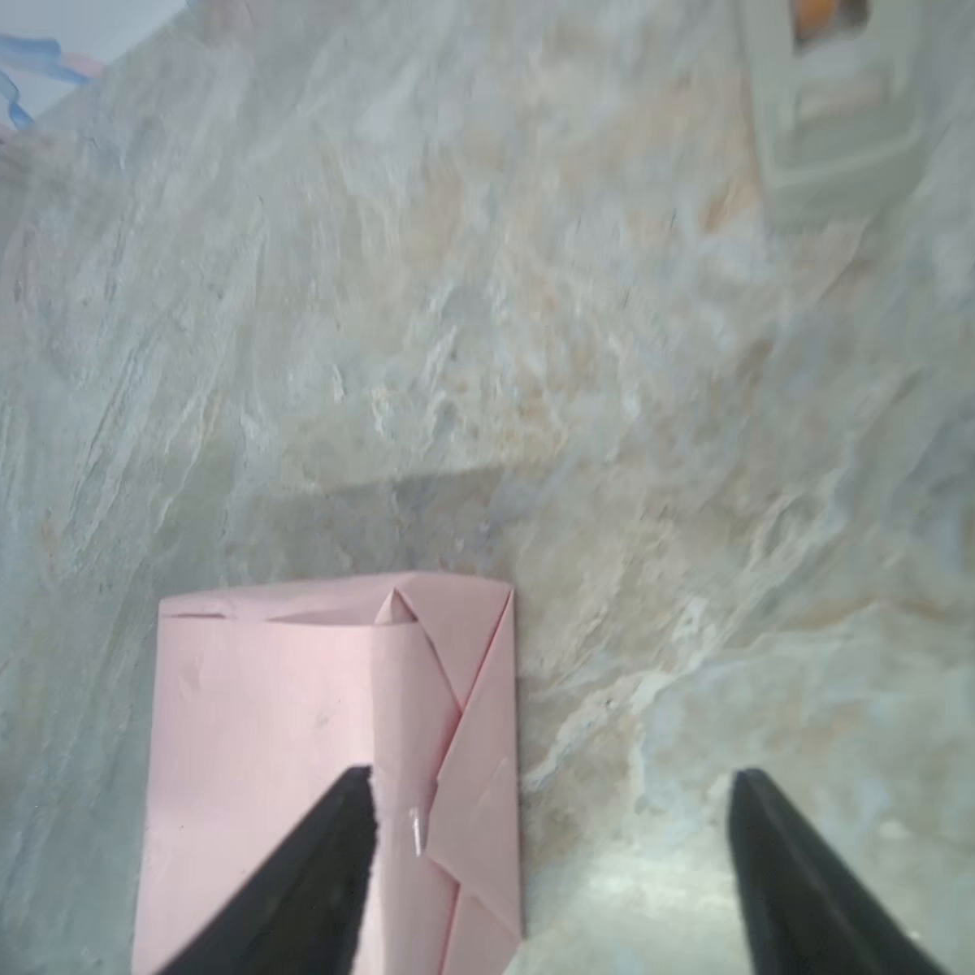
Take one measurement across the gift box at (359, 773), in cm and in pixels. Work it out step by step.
Real size ≈ 14.4 cm
Opposite edges: (149, 773), (516, 773)
Apparent size = 516 - 149 = 367 px
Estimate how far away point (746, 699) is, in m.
0.199
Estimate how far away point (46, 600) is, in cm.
42.6
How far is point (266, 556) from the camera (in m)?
0.321
